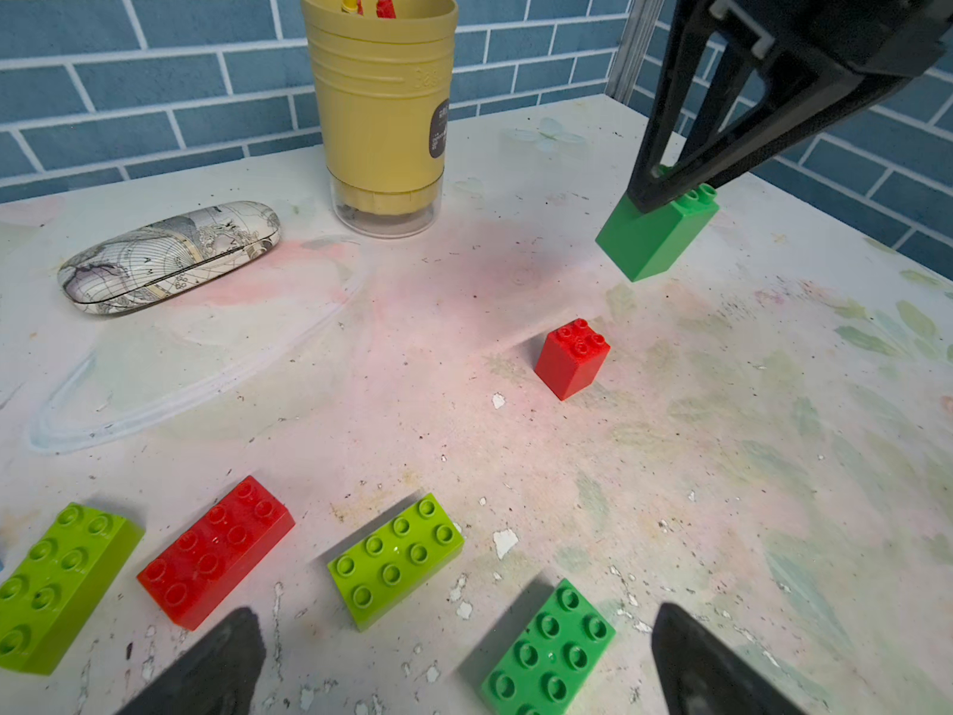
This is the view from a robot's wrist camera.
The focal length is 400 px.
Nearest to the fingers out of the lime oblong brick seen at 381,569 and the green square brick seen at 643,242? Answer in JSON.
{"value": "lime oblong brick"}
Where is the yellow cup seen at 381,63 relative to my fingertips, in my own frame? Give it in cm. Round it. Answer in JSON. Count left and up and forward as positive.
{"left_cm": 5, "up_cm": 15, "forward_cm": 28}
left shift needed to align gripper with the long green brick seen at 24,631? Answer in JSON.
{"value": true}
